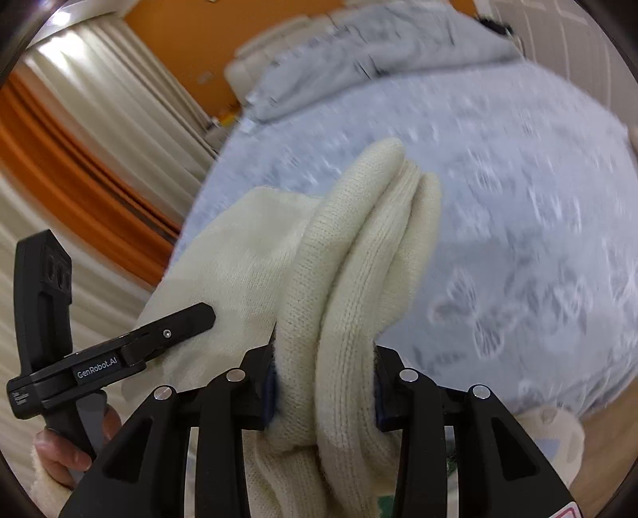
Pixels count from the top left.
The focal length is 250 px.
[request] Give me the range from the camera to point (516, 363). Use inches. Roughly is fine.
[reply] 9 in
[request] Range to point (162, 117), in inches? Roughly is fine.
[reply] 54 in
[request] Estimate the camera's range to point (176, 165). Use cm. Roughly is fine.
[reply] 150 cm
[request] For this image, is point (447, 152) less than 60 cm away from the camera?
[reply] yes
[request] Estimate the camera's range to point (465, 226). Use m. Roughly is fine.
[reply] 0.35 m
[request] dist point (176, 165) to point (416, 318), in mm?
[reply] 1878 mm
